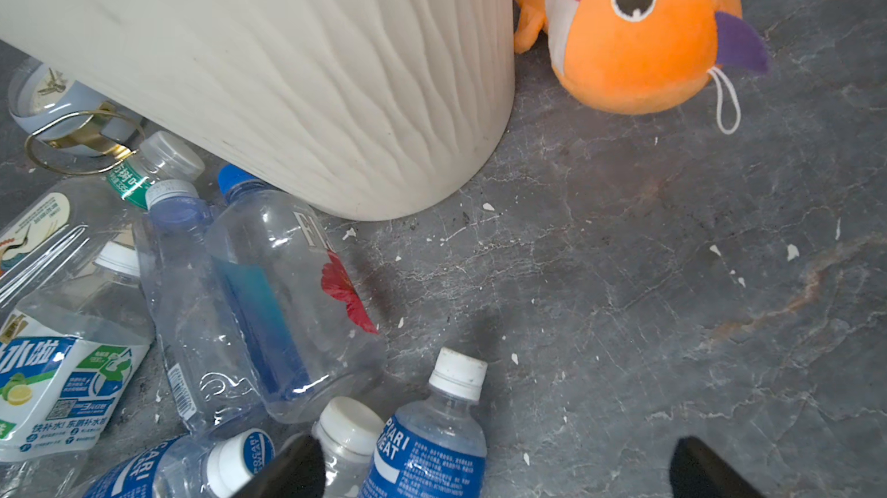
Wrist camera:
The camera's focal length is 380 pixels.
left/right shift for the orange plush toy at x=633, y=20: right 7.7 cm
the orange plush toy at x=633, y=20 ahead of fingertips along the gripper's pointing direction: 17.6 cm
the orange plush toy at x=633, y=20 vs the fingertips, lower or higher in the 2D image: higher
